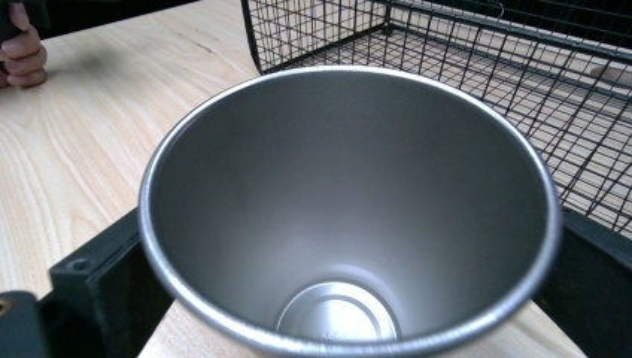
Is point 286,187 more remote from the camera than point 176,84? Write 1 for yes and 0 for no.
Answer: 0
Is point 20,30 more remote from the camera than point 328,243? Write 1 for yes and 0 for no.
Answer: 1
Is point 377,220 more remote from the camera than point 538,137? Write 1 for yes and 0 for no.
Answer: 0
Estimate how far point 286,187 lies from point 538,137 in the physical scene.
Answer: 23.9 centimeters
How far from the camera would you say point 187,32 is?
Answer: 43.3 centimeters
